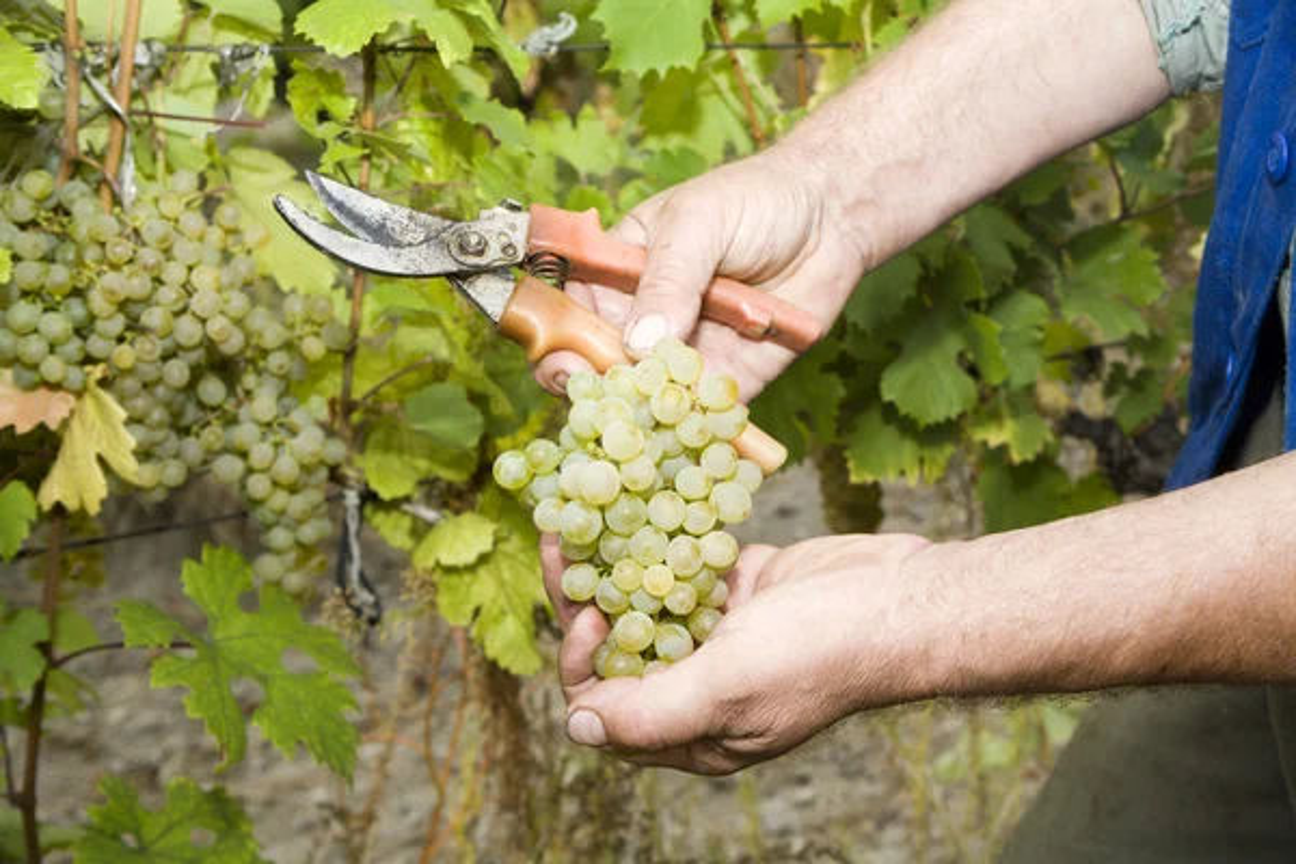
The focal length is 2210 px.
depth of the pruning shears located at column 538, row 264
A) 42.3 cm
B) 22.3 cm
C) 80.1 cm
C

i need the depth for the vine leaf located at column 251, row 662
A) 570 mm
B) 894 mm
B

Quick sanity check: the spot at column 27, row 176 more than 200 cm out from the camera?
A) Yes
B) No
B

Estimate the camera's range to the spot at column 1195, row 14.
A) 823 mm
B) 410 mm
A

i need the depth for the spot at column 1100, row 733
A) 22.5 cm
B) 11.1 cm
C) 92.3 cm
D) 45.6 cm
C

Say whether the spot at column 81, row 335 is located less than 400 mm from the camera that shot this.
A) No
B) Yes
A

